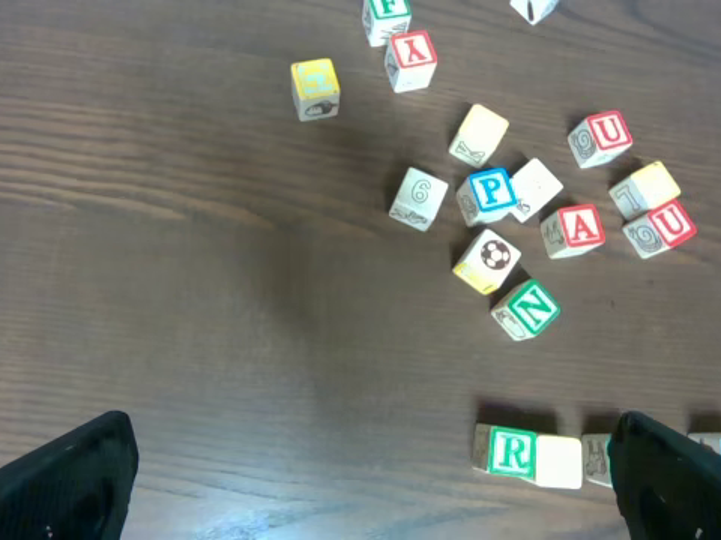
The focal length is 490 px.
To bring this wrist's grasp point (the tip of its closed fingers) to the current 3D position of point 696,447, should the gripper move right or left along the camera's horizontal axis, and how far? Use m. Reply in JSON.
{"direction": "right", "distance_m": 0.053}

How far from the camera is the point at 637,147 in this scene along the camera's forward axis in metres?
0.399

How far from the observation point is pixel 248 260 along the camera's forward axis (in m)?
0.341

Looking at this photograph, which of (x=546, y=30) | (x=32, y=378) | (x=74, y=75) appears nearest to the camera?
(x=32, y=378)

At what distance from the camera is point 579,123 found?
0.398 m

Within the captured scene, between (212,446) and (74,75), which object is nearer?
(212,446)

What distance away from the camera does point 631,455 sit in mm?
88

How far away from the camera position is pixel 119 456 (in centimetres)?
9.1

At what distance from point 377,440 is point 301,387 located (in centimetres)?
6.1

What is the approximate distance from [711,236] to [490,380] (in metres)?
0.224

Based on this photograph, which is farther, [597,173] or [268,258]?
[597,173]

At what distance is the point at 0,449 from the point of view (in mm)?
296

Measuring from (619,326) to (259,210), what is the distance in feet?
0.912

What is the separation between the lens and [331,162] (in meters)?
0.365

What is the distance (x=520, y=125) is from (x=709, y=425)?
0.871 ft

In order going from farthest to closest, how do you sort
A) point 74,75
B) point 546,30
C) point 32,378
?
point 546,30 > point 74,75 > point 32,378

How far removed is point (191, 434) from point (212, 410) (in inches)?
0.75

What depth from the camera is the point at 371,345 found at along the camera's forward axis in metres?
0.335

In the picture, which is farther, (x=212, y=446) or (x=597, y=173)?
(x=597, y=173)

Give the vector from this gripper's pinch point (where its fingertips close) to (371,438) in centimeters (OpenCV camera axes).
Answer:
(0.7, 7.7, 22.5)

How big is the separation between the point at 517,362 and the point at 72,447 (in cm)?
31.0

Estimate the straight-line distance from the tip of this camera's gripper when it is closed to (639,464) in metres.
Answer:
0.050

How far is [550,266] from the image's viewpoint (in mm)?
364

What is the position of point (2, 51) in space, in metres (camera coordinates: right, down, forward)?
(-0.264, -0.161, 0.360)

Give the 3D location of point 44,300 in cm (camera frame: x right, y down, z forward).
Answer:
(-20.7, 2.0, 32.0)

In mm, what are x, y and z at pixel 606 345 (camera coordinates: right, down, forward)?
(180, 56, 353)

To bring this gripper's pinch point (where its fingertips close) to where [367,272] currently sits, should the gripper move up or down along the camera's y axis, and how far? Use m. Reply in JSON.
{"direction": "up", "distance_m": 0.032}
